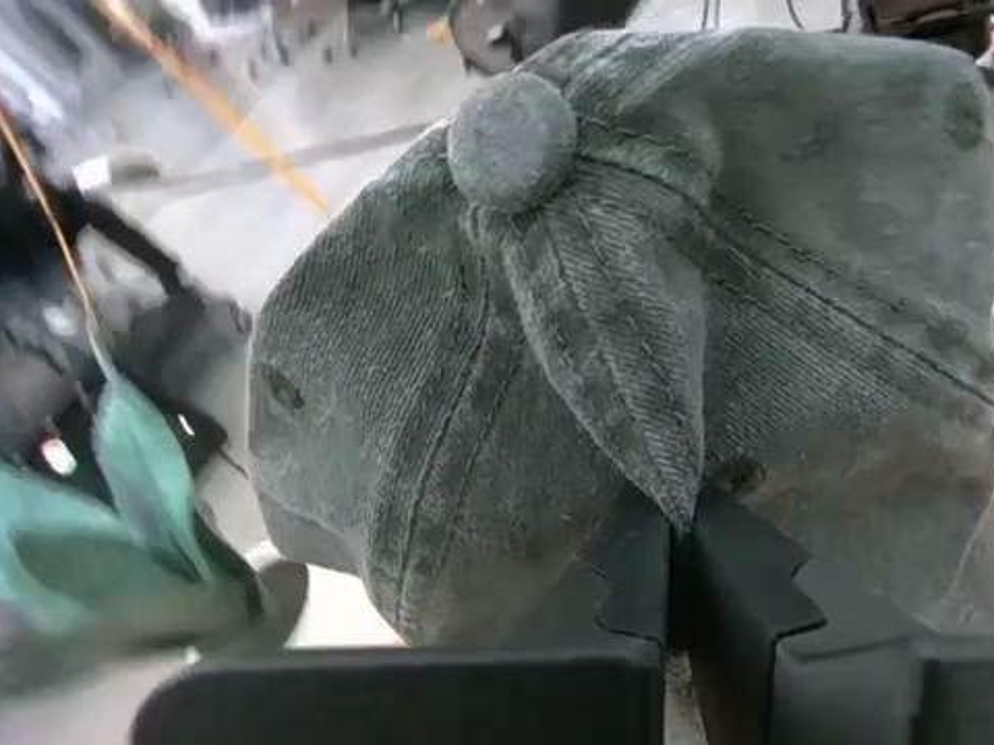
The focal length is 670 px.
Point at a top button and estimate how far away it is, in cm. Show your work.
Position in the image: (514, 137)
Edges: (457, 182), (569, 107)
Size in the image = √((569 - 457)² + (182 - 107)²) = 135 px
Real size ≈ 1.8 cm
Distance from the camera = focal length · real size / size in the image = 670 · 1.8 / 135 = 8.9 cm
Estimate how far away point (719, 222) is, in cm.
9.8
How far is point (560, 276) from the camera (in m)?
0.09
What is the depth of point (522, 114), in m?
0.09
